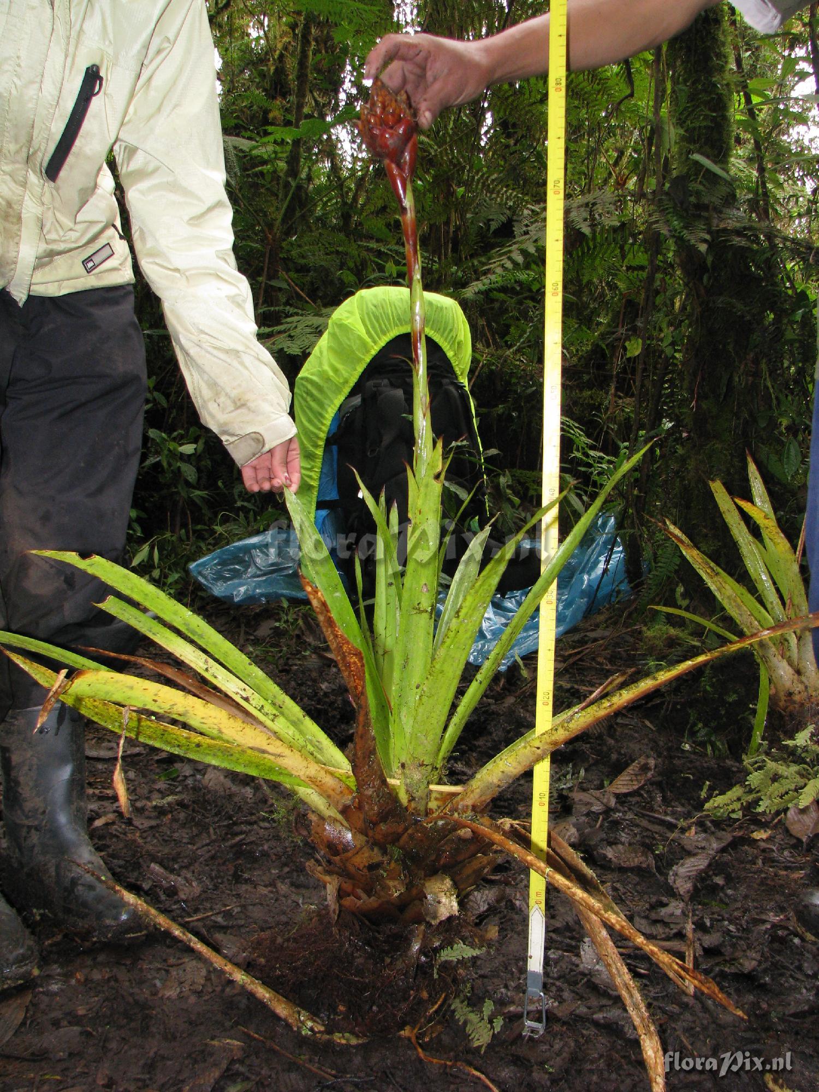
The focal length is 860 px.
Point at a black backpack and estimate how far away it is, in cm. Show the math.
Location: (393, 445)
Edges: (371, 592), (428, 338)
Apparent size = √((428 - 371)² + (592 - 338)²) = 260 px
Physical size ≈ 42.1 cm
Depth = focal length · physical size / apparent size = 860 · 42.1 / 260 = 139.3 cm
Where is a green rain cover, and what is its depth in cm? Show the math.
Location: (355, 355)
Edges: (298, 490), (431, 294)
Apparent size = √((431 - 298)² + (490 - 294)²) = 237 px
Physical size ≈ 38.0 cm
Depth = focal length · physical size / apparent size = 860 · 38.0 / 237 = 137.9 cm
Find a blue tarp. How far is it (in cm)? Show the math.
Location: (282, 580)
Edges: (190, 567), (625, 589)
Apparent size = √((625 - 190)² + (589 - 567)²) = 436 px
Physical size ≈ 75.5 cm
Depth = focal length · physical size / apparent size = 860 · 75.5 / 436 = 148.9 cm
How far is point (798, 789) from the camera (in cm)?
86.8
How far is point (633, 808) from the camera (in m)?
0.92
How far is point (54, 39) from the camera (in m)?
0.74
